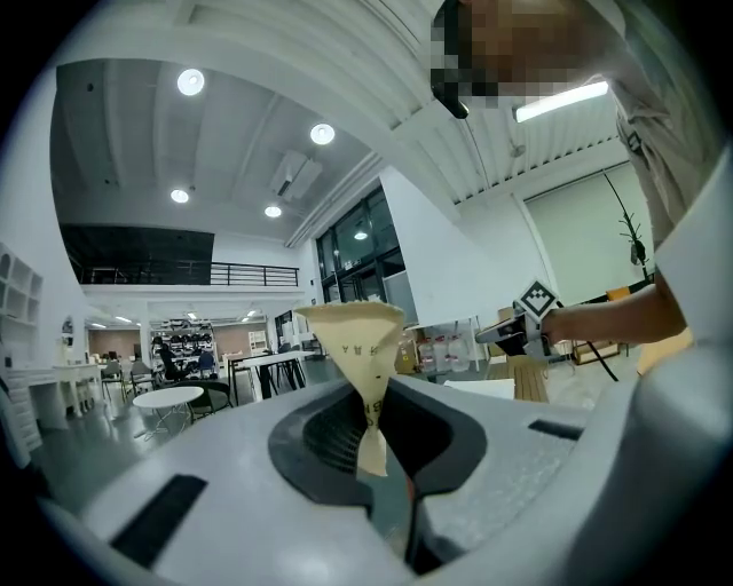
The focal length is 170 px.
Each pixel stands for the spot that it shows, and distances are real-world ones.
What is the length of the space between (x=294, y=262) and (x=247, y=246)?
6.654 feet

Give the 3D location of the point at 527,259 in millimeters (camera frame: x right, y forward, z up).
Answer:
(2508, 2134, 492)

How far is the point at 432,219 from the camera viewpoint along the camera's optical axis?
319.8cm

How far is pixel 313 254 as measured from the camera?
6468mm

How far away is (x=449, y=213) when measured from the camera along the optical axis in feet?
8.54

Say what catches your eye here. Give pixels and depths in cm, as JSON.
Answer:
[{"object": "wrapper", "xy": [363, 367], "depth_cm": 11.1}]

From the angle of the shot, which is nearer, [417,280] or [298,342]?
[417,280]

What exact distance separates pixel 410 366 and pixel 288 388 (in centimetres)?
231.3

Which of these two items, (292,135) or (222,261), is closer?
(292,135)

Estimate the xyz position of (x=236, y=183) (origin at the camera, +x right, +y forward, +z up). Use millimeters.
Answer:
(-4438, 4475, 3623)

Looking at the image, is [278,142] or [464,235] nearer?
[464,235]

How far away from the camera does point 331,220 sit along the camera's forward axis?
222.74 inches

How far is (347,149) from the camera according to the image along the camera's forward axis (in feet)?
13.67

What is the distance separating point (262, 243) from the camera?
246.94 inches

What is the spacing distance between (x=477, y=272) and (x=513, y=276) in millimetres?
610

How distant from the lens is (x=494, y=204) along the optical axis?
7.919 ft

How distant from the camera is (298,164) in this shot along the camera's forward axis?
3944 mm

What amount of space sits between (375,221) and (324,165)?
98.46 inches
